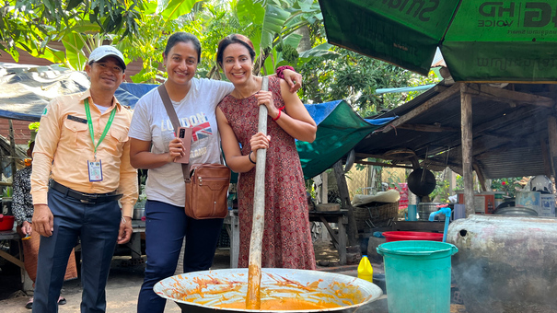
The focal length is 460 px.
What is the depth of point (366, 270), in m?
4.672
